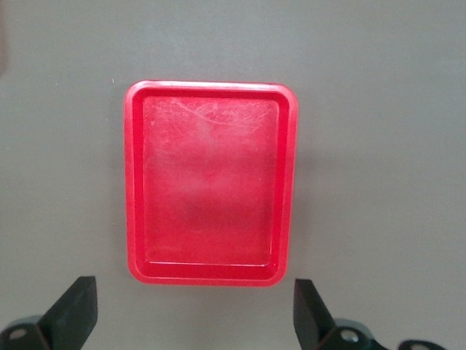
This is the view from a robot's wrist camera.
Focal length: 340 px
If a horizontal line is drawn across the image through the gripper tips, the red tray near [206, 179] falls above it.
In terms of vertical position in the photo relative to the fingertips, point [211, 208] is further up.
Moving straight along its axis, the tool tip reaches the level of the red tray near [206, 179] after 39.4 centimetres.
